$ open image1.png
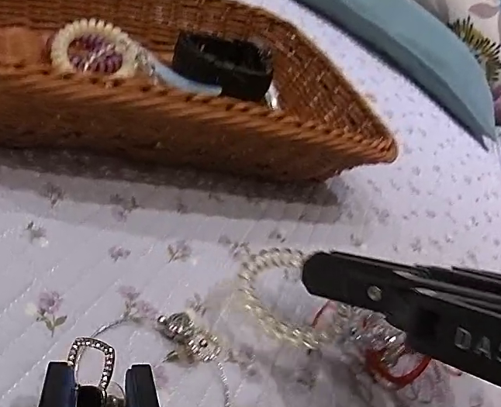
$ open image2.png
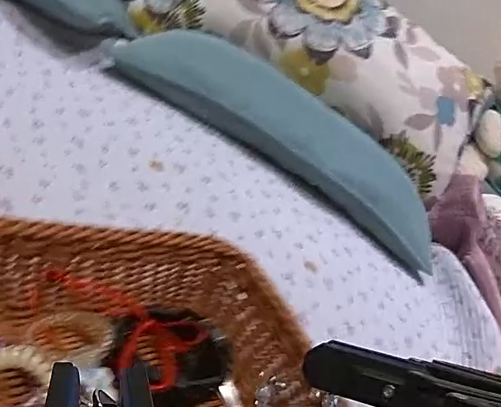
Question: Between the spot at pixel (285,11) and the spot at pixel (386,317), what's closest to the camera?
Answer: The spot at pixel (386,317)

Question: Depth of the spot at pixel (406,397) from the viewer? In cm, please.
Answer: About 16.2 centimetres

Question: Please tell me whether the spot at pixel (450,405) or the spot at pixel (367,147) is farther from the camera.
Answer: The spot at pixel (367,147)

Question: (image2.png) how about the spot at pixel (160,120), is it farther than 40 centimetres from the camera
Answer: Yep

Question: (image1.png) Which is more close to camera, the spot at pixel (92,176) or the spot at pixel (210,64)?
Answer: The spot at pixel (92,176)

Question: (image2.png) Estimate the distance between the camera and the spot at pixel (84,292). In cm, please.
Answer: About 27.7 centimetres

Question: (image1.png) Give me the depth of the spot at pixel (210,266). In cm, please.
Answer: About 23.2 centimetres

